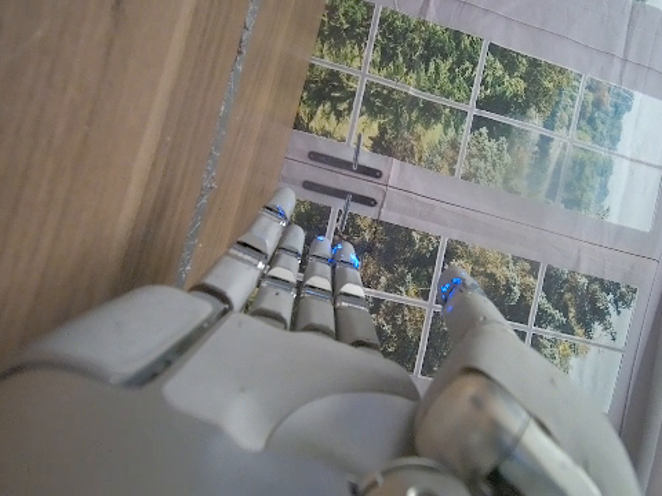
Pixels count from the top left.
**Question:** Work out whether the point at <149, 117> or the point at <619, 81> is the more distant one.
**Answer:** the point at <619, 81>

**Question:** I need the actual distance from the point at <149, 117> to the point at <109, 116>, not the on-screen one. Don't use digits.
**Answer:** one inch

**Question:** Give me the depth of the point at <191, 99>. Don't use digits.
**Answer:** eight inches

